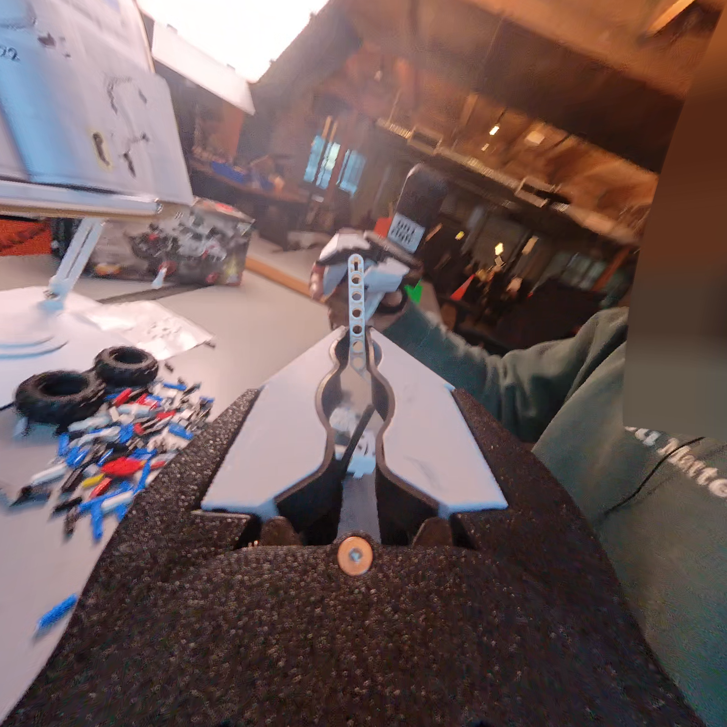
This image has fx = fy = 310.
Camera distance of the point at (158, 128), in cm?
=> 34.5 centimeters from the camera.
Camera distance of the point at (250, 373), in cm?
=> 42.7 centimeters from the camera.
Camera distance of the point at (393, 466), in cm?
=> 7.2 centimeters from the camera.
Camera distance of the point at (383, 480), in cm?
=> 7.3 centimeters from the camera.
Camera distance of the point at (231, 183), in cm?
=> 83.2 centimeters from the camera.
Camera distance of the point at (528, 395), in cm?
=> 43.6 centimeters from the camera.
